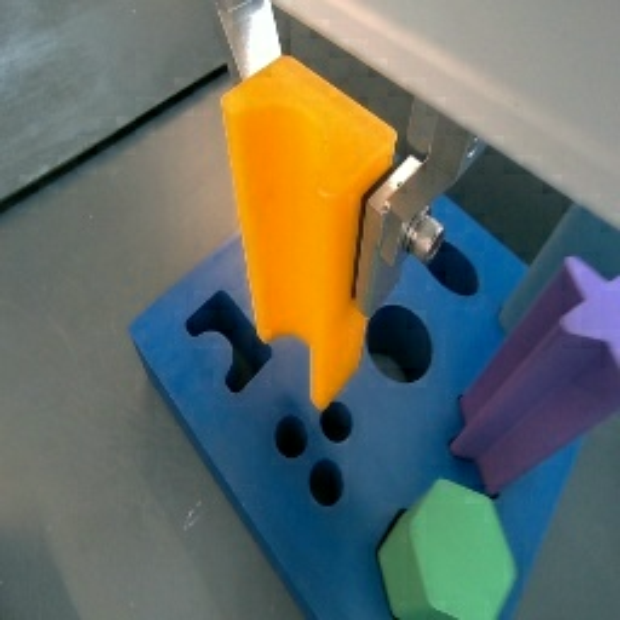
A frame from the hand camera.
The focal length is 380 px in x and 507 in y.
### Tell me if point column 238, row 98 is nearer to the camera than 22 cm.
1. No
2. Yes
2.

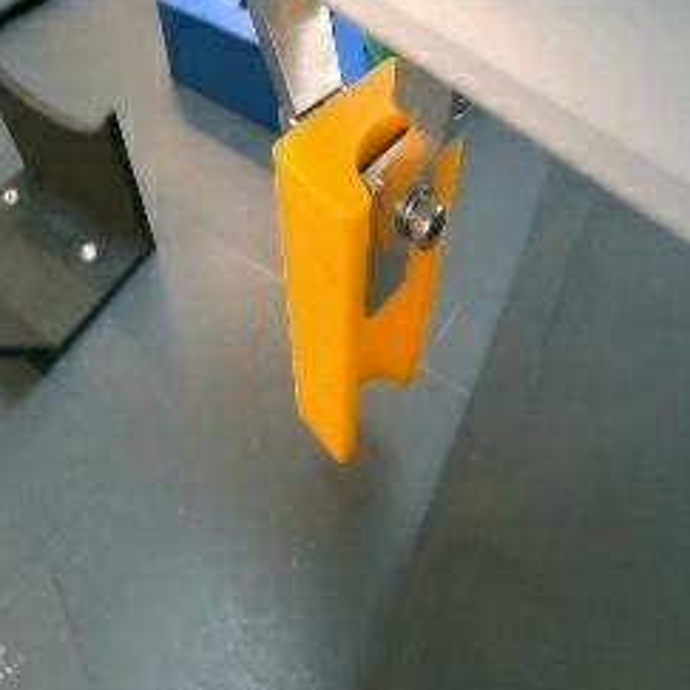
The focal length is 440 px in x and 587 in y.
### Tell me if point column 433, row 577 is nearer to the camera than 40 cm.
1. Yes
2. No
1.

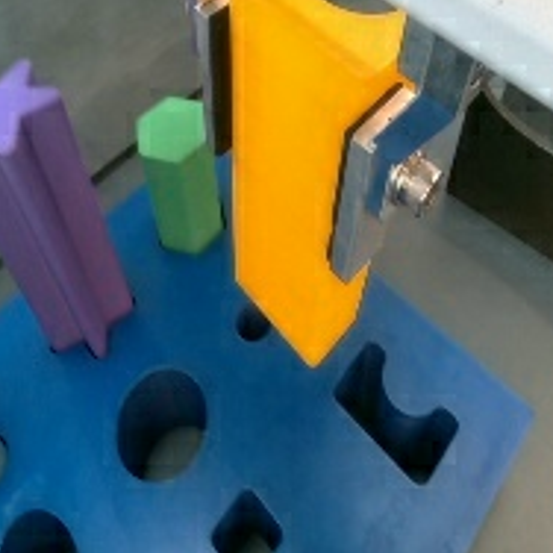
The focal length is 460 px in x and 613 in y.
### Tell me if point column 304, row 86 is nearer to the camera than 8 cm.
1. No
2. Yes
1.

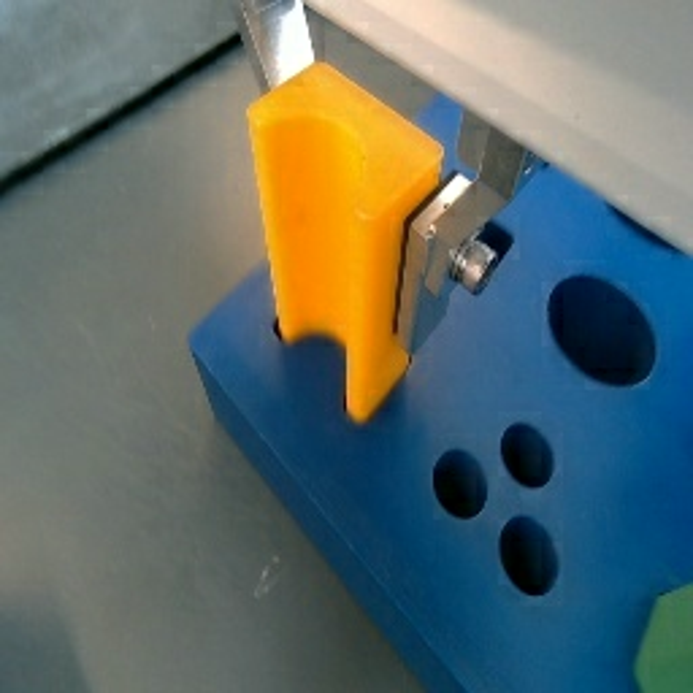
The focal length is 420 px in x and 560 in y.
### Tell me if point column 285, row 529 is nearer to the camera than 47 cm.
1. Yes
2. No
1.

